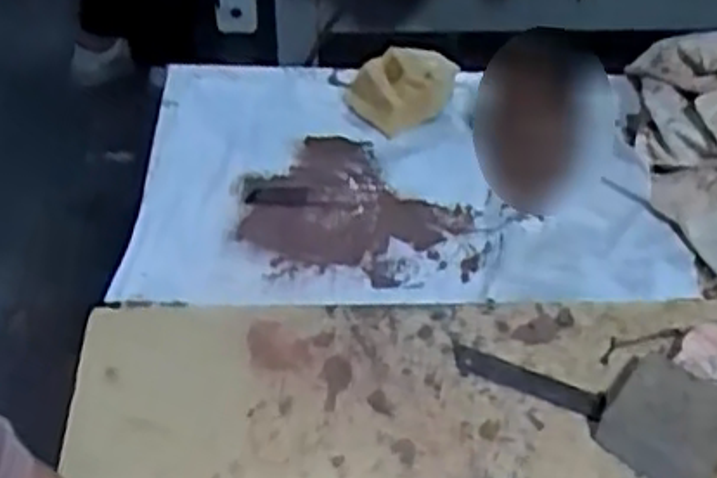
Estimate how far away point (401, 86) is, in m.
0.76
